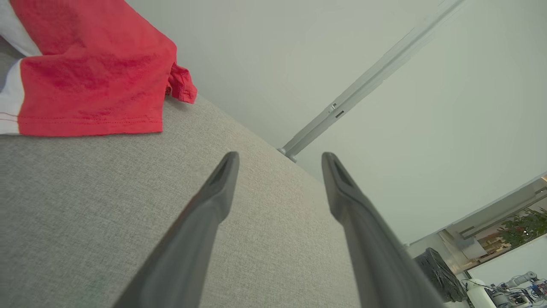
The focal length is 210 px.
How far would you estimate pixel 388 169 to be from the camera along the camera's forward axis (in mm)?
904

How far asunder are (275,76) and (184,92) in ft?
1.37

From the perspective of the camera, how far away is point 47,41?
7.49 inches

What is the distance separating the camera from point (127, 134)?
0.23 m

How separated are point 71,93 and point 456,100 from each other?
39.93 inches

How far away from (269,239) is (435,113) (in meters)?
0.81

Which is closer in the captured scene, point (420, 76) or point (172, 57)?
point (172, 57)

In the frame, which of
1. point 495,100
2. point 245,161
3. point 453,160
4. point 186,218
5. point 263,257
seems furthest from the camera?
point 453,160

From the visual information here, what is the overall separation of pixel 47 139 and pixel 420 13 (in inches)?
32.58

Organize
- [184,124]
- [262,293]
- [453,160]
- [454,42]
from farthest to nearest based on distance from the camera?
[453,160] → [454,42] → [184,124] → [262,293]

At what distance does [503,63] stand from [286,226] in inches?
36.29

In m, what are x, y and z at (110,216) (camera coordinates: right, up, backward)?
(-0.137, -0.059, -0.170)

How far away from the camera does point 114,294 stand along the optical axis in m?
0.14

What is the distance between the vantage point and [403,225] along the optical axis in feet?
3.69

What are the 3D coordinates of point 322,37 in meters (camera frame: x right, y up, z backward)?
(0.142, 0.319, -0.613)

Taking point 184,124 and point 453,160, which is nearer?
point 184,124

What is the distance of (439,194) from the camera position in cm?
99.3

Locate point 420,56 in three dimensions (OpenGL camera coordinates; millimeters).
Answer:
(467, 284, -653)

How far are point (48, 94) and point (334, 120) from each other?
28.99 inches

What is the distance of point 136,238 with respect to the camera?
17.3 cm

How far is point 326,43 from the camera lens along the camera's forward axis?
24.51 inches

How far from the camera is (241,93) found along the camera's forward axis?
27.82 inches
